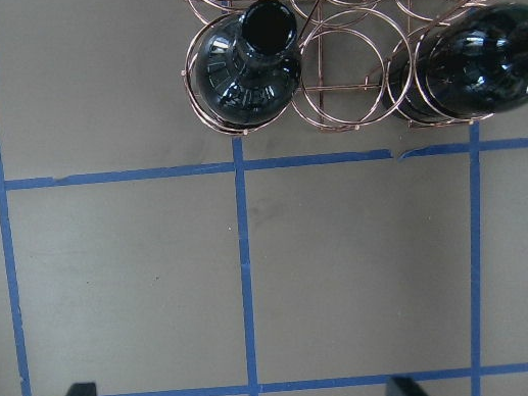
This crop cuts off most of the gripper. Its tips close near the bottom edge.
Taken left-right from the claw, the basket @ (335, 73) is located 117 mm to the right.
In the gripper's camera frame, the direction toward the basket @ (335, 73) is up.
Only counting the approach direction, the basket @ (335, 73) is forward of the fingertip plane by 321 mm.
